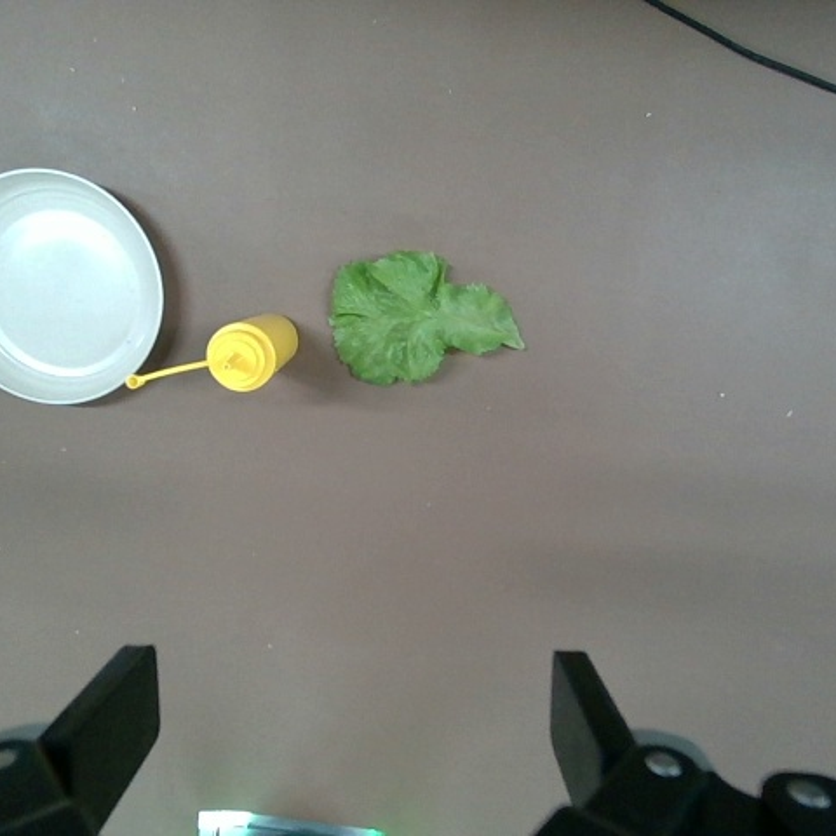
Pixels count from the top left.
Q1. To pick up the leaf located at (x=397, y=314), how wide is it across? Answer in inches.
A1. 5.6 in.

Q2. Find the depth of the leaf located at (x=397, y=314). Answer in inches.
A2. 23.1 in.

